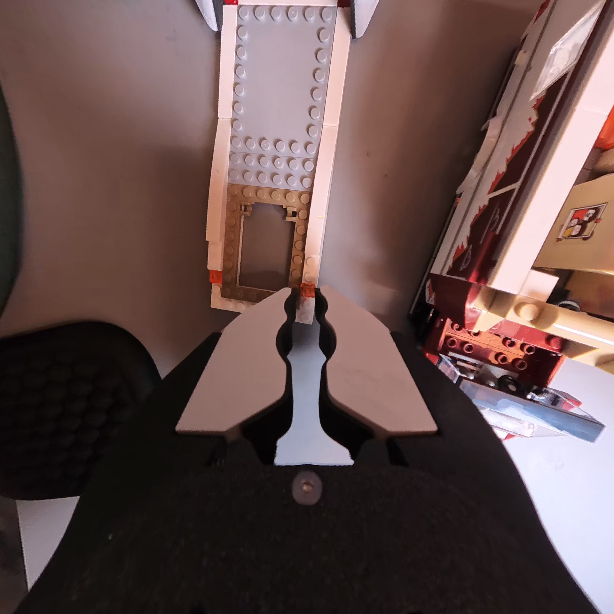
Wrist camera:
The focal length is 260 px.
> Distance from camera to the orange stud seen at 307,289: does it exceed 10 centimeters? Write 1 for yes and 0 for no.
1
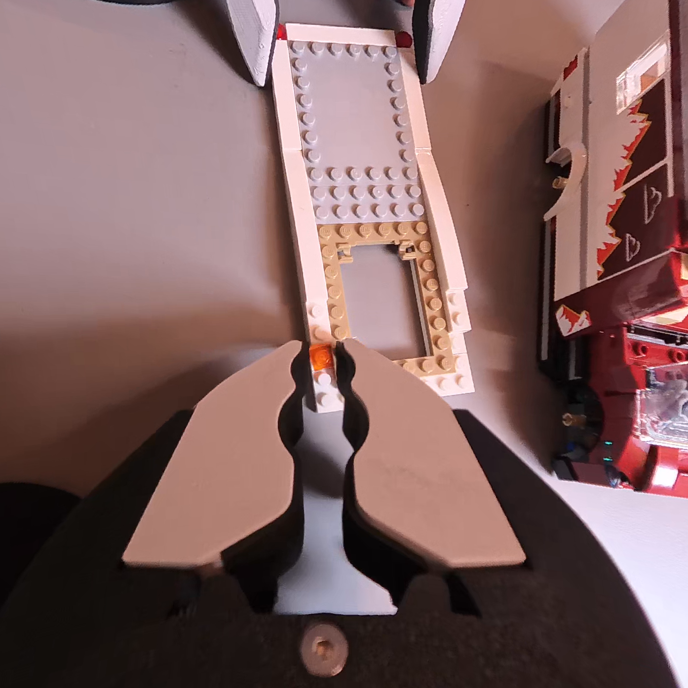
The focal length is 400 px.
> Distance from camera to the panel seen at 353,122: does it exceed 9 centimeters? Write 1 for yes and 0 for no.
1
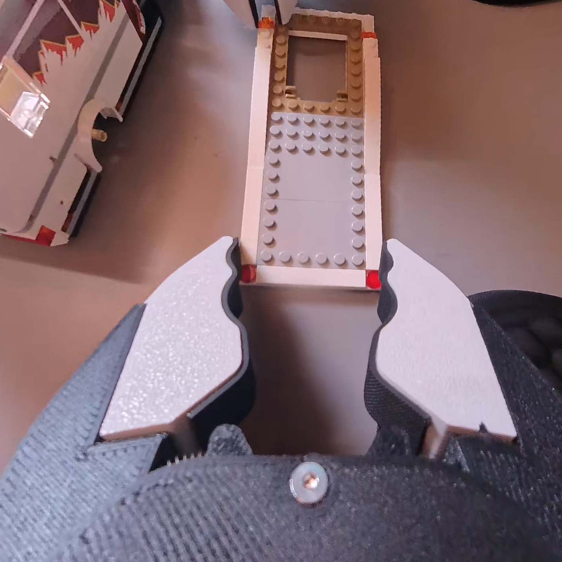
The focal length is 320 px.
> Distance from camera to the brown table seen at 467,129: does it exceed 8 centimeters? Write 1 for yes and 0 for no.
1
